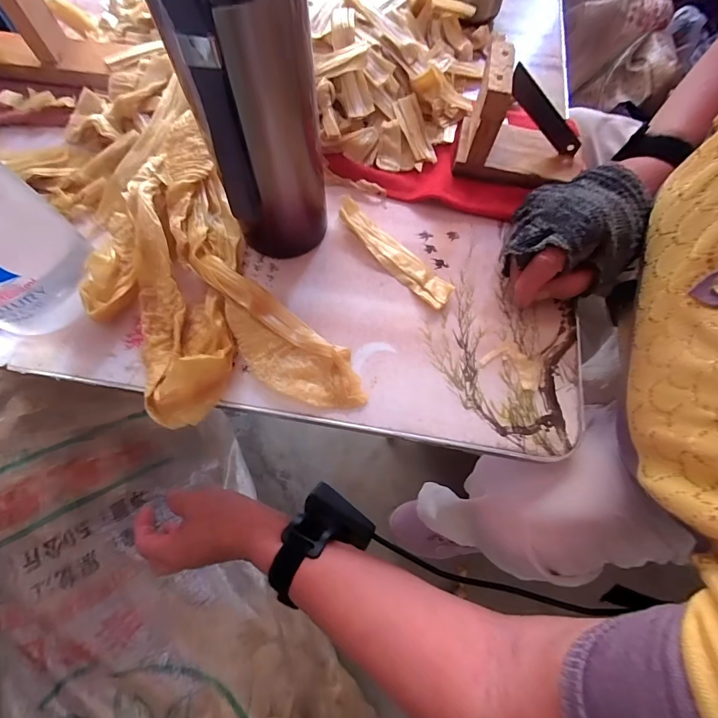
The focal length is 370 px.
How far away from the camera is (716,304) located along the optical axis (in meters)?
0.205

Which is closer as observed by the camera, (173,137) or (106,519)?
(173,137)

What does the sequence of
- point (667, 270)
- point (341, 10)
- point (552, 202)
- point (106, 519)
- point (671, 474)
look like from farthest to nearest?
point (106, 519) → point (341, 10) → point (552, 202) → point (667, 270) → point (671, 474)

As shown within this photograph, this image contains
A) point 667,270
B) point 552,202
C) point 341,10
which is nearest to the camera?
point 667,270

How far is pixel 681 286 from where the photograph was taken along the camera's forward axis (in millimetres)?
222

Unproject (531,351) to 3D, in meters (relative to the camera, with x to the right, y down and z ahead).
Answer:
(0.135, -0.006, 0.291)

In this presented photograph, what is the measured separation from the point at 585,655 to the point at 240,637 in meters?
0.432

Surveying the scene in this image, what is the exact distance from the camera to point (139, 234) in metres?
0.265

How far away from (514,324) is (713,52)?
0.884ft

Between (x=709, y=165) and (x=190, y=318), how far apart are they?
1.170ft

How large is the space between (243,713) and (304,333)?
0.443 meters

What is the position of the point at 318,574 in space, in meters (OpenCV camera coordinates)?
(-0.030, 0.162, 0.281)

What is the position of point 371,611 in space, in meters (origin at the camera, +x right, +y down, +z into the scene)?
(0.008, 0.174, 0.257)

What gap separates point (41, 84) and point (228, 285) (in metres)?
0.345

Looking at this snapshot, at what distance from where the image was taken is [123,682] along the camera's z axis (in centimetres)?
40.0

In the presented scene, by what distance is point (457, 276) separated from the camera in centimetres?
31.4

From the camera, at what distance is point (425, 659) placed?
0.230 m

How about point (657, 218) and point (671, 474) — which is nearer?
point (671, 474)

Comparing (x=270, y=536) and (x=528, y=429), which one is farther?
(x=270, y=536)

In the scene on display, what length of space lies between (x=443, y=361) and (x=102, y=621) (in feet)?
1.568

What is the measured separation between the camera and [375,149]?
0.340 m

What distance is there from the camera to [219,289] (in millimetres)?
275

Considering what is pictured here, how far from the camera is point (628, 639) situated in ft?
0.579
